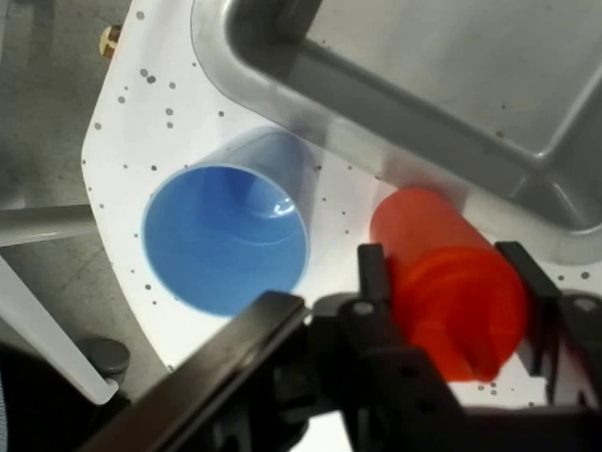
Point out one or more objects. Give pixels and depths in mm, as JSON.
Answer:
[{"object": "blue cup", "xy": [226, 240], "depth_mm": 199}, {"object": "sauce bottle", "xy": [418, 223], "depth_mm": 158}]

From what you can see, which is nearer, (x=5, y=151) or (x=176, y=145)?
(x=176, y=145)

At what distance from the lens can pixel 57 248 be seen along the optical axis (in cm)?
91.6

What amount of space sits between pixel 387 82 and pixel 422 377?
173 millimetres

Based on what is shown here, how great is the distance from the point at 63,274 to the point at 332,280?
797 millimetres

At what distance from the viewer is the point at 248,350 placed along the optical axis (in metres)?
0.11

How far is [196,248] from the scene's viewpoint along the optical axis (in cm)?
18.5

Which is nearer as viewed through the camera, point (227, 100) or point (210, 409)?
point (210, 409)

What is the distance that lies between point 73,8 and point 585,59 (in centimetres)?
72.3

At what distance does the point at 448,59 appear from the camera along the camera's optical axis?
235 mm

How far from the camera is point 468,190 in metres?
0.20

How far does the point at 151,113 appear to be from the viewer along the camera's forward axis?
0.709ft

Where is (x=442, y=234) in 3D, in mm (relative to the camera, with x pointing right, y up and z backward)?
(36, -2, -142)

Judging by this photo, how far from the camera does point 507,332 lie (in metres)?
0.13

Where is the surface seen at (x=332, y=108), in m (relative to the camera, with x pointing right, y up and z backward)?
(0.011, 0.043, -0.206)

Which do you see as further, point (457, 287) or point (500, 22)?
point (500, 22)

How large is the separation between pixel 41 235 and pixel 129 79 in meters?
0.53

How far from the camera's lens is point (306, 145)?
0.689ft
